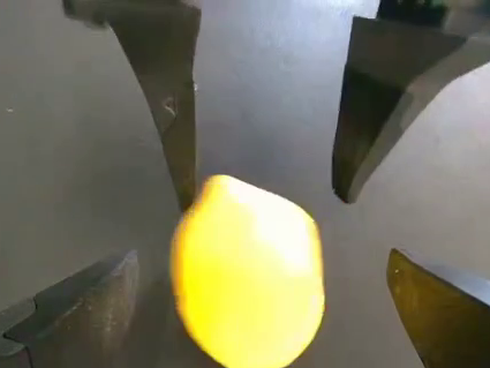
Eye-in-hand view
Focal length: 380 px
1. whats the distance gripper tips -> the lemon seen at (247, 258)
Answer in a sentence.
From the fingertips, the distance to the lemon seen at (247, 258) comes to 0.9 cm.
